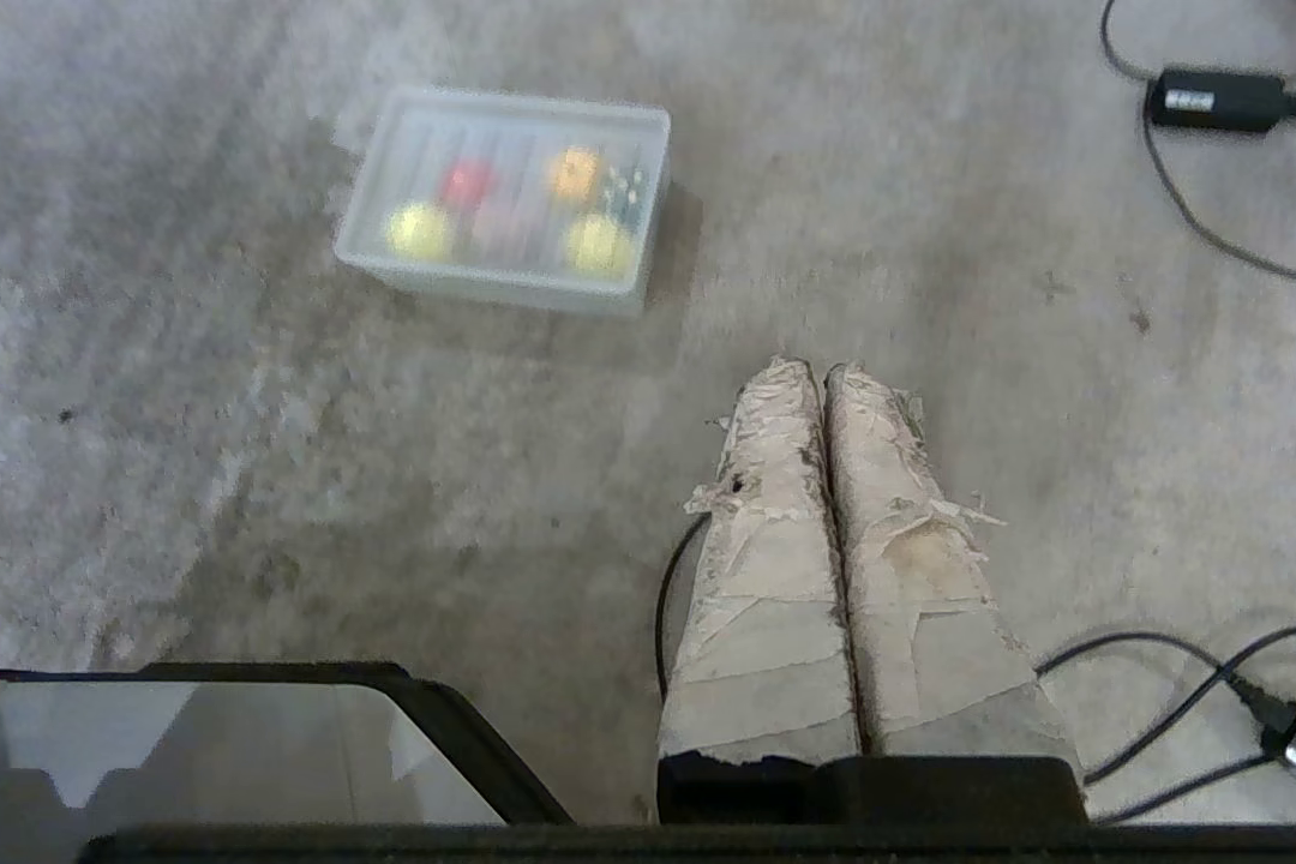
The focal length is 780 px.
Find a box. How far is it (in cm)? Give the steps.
Location: (510, 106)
Edges: (356, 183), (659, 214)
Span in pixels = sqrt((659 - 356)**2 + (214 - 183)**2) = 305 px
True span ~ 27.6 cm
Distance = focal length * true span / span in pixels = 780 * 27.6 / 305 = 70.6 cm
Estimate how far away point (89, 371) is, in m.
0.722
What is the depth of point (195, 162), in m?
0.781
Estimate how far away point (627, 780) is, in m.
0.604
